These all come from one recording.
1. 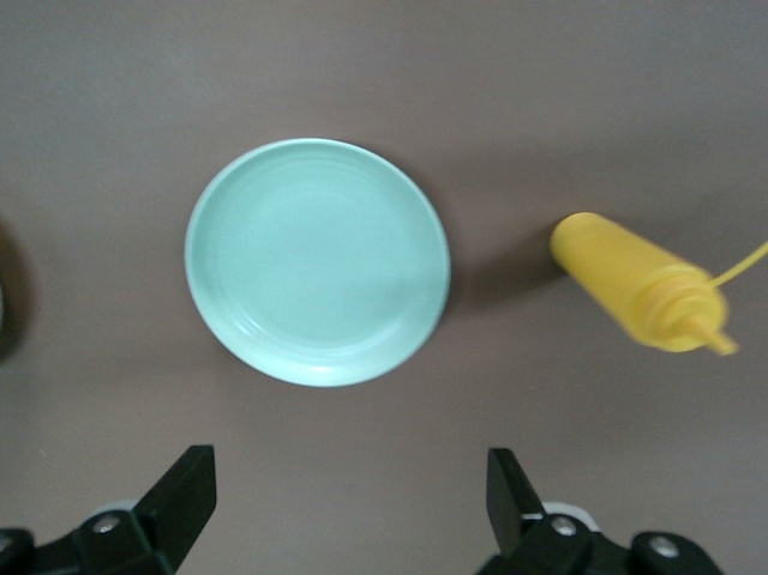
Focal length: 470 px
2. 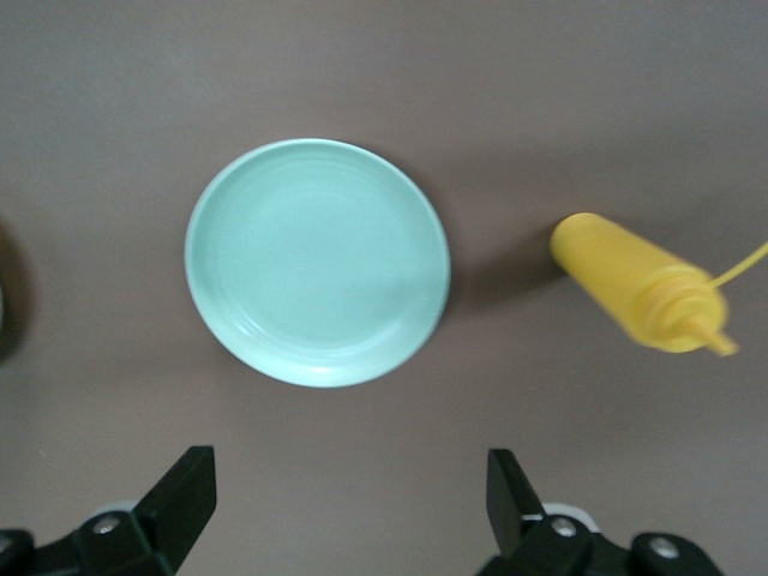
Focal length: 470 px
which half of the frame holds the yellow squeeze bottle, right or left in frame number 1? right
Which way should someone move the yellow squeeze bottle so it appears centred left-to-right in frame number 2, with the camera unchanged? left
